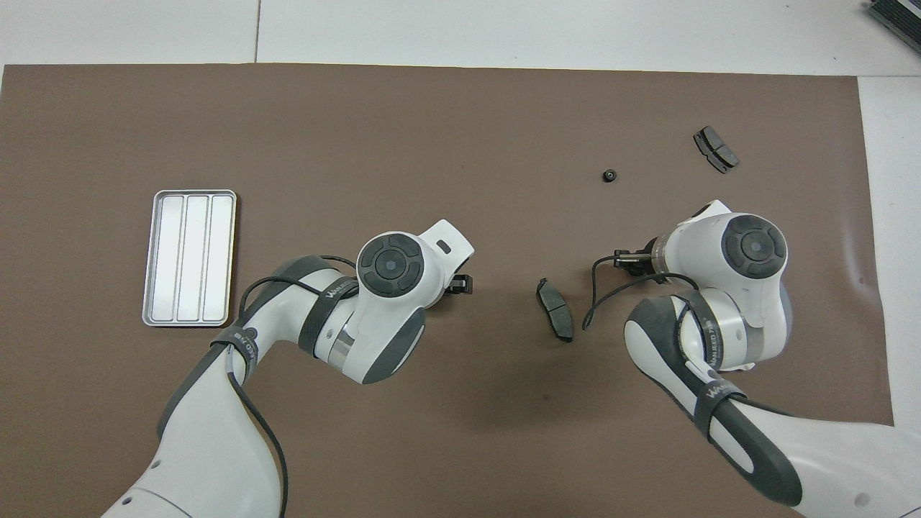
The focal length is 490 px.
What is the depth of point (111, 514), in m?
0.351
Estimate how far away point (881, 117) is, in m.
0.922
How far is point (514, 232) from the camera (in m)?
0.887
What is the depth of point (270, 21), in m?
0.938
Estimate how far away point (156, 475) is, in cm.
37.6
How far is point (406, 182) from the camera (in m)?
0.895
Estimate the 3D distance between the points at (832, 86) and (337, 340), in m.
1.009
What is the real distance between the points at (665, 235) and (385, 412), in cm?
53.5
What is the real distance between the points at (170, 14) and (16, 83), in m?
0.313
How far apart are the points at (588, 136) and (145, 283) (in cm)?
83.6
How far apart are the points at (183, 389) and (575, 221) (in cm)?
66.8
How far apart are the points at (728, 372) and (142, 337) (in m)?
1.014
